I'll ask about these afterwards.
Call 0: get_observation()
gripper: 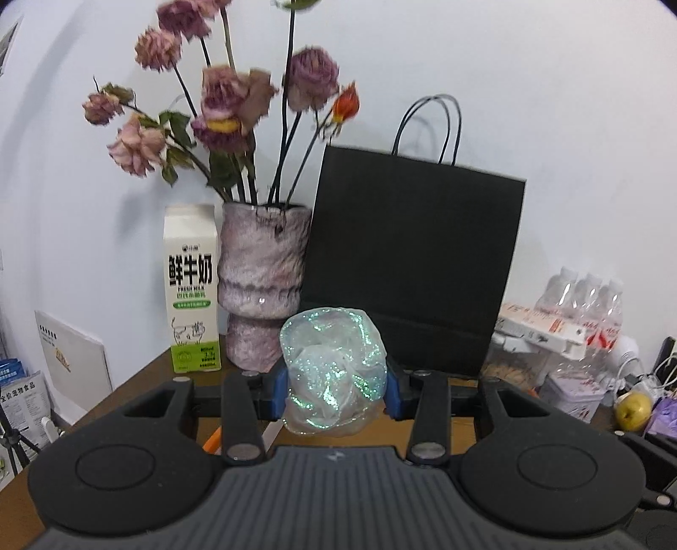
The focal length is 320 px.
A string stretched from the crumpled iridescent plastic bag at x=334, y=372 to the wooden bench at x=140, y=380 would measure 374 millimetres.
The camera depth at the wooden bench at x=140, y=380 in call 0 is 363 millimetres.
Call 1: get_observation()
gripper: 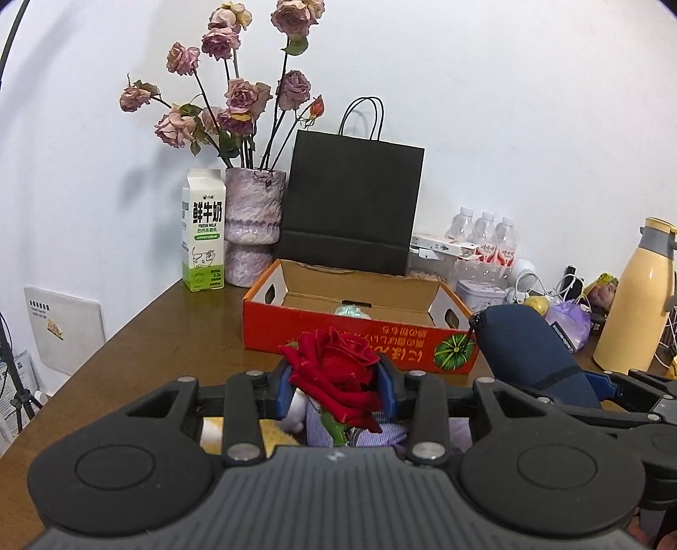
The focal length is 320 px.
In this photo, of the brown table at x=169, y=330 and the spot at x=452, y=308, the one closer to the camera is the brown table at x=169, y=330.
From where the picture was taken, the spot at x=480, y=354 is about 474 millimetres away.
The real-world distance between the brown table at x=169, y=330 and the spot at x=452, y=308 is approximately 459 millimetres.
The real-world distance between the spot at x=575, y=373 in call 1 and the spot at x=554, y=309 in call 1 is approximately 500 millimetres.
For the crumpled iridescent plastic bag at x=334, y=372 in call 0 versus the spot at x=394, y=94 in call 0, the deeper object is the spot at x=394, y=94 in call 0.
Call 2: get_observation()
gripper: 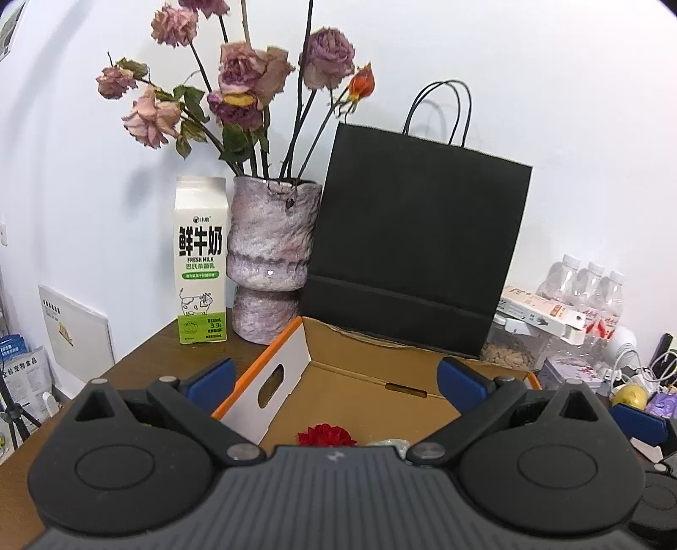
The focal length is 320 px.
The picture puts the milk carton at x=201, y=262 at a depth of 389 millimetres.
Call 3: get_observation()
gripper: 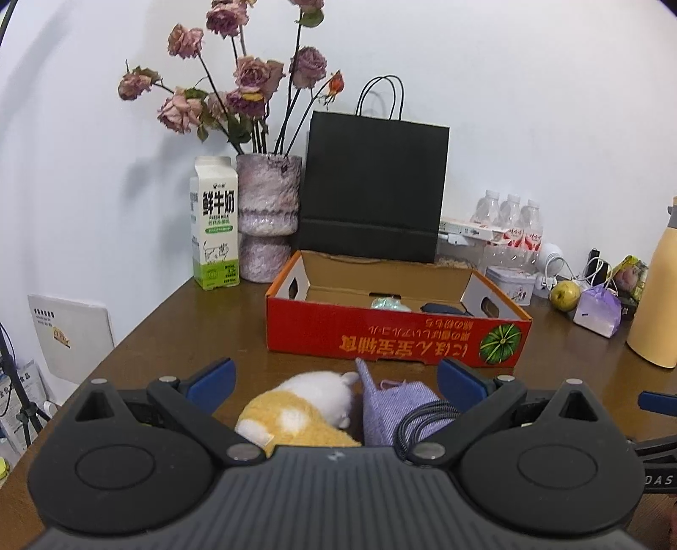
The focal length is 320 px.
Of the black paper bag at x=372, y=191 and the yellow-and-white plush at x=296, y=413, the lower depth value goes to the yellow-and-white plush.
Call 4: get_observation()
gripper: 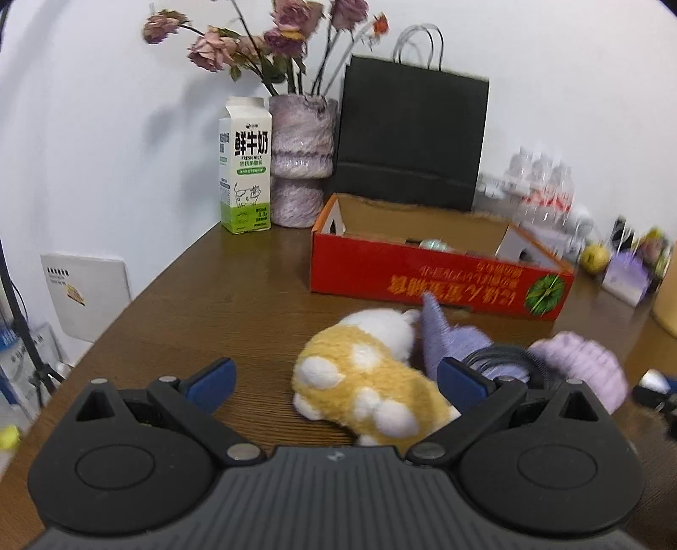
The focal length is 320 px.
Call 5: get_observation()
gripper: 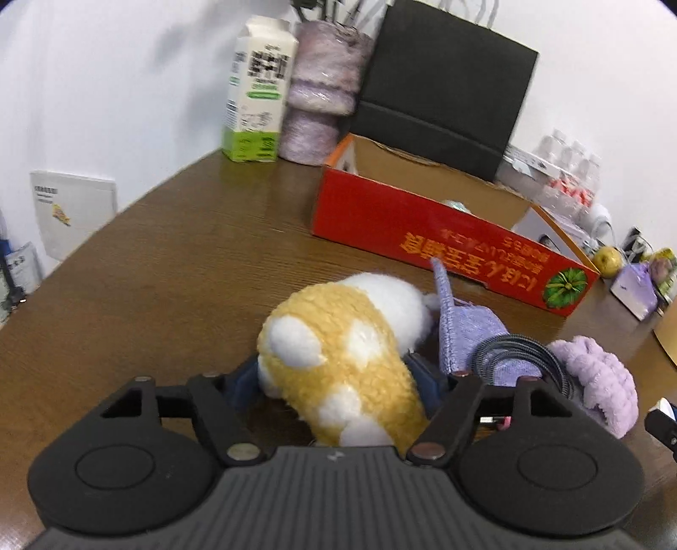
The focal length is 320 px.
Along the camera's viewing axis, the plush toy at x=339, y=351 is 117 millimetres out.
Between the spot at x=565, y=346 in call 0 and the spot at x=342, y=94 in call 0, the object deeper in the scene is the spot at x=565, y=346 in call 0.
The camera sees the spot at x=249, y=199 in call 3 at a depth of 525 millimetres.
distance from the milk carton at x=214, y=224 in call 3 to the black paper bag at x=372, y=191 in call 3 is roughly 282 millimetres
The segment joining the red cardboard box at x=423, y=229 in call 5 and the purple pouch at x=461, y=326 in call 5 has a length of 96 millimetres.
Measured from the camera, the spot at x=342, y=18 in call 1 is 555 millimetres away.
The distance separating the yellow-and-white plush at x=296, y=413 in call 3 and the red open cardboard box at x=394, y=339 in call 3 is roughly 180 millimetres.
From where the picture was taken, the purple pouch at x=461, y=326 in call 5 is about 235 millimetres away.
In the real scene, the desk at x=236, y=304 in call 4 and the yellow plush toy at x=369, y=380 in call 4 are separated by 198 millimetres, point to point.
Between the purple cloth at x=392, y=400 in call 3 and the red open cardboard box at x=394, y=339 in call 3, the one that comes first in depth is the purple cloth.
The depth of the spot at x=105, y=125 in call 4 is 561 millimetres.
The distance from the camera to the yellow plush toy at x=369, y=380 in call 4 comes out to 168 millimetres.
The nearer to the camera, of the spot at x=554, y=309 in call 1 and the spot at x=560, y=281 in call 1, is the spot at x=554, y=309 in call 1.
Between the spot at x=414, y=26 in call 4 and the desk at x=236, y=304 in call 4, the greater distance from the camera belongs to the spot at x=414, y=26 in call 4.
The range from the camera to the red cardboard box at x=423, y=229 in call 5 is 278 millimetres.
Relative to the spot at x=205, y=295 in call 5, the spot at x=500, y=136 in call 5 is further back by 216 millimetres.
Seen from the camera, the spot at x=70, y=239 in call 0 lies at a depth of 595 millimetres.
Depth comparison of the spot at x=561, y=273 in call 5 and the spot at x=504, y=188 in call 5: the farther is the spot at x=504, y=188 in call 5.
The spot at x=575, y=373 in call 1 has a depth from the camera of 148 millimetres.
